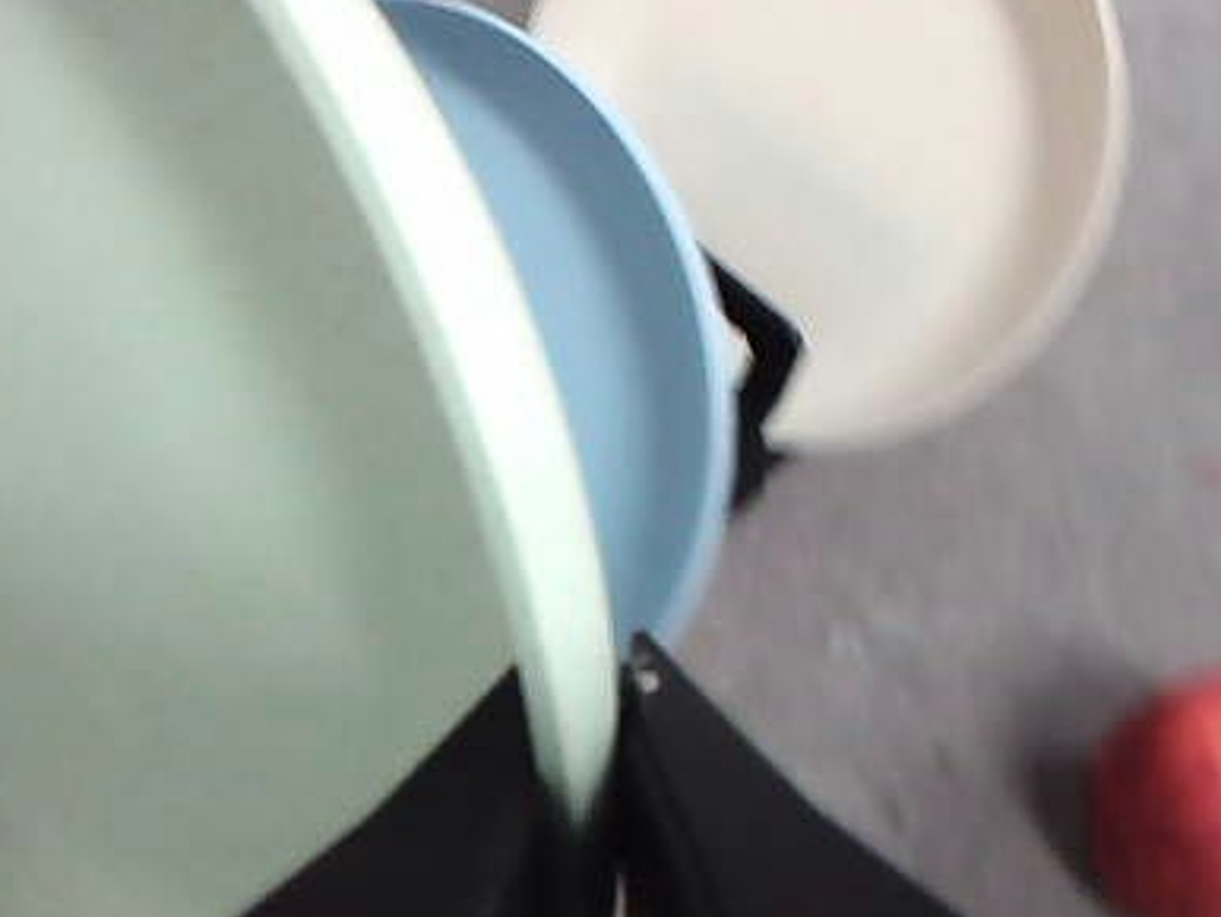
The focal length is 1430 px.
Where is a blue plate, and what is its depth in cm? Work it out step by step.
Position in the image: (586, 216)
Endpoints: (499, 20), (708, 577)
Apparent size = √((708 − 499)² + (577 − 20)²) = 595 px
Physical size ≈ 13.3 cm
Distance from the camera = focal length × physical size / apparent size = 1430 × 13.3 / 595 = 32.0 cm
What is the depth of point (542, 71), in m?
0.316
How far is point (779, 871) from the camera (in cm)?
8.8
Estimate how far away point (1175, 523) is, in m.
0.490
